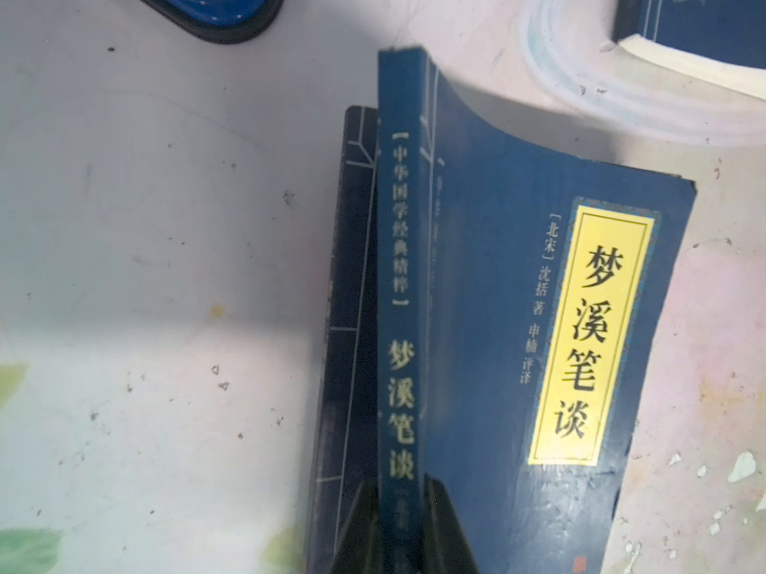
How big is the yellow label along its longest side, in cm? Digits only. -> 9.3
